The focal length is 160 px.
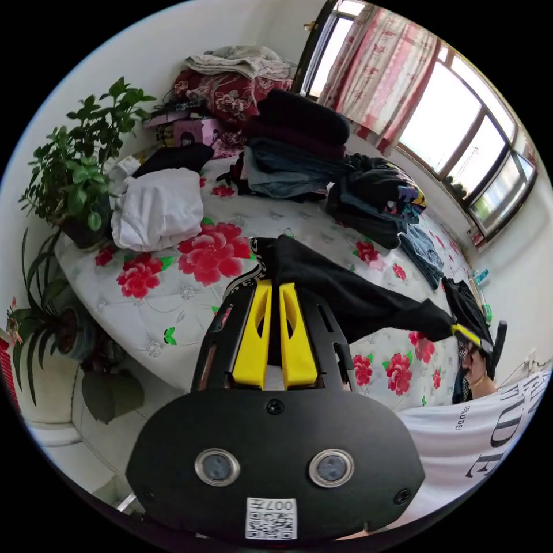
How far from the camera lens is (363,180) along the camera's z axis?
0.474 metres

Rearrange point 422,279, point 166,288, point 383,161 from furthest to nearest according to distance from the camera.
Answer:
point 422,279 > point 383,161 > point 166,288

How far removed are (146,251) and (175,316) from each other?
0.216 m

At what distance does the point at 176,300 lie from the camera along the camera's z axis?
0.362 meters

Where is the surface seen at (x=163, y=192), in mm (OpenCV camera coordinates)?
(-329, -254, 355)

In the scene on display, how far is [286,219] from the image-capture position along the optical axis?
602 millimetres

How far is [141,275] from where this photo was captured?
36.4cm

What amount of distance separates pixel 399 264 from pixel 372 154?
4.493 ft

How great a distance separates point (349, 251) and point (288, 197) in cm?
35.2

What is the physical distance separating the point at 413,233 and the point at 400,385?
0.870 m

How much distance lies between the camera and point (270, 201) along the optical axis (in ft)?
2.072

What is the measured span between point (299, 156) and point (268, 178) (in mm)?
145

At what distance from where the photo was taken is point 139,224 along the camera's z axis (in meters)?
0.329

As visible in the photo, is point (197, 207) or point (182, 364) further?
point (197, 207)

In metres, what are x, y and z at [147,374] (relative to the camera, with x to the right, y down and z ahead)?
(-0.311, 0.219, 0.268)

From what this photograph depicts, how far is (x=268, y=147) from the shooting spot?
1.423 ft

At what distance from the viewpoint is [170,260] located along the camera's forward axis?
1.346 ft

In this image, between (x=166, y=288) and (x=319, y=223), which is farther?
(x=319, y=223)

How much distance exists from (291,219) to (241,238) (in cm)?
22.6

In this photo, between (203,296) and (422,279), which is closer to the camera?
(203,296)

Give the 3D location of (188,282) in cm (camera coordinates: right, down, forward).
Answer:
(-24.0, 0.3, 39.4)

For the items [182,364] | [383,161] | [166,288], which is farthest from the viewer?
[383,161]

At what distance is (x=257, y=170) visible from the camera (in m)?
0.544
